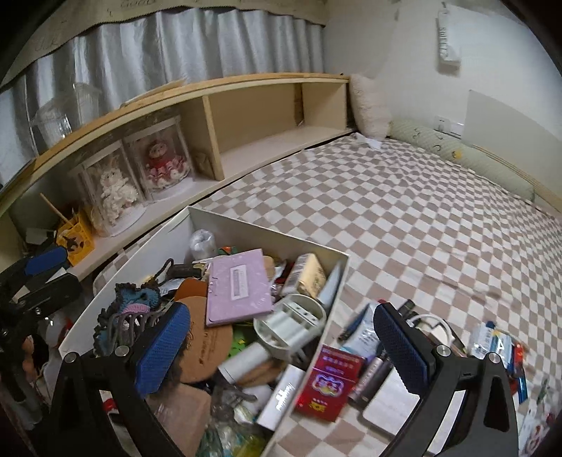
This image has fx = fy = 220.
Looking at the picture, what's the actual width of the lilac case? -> ~6.4 centimetres.
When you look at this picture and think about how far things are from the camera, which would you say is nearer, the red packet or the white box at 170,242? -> The red packet.
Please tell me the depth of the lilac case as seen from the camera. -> ~20.4 centimetres.
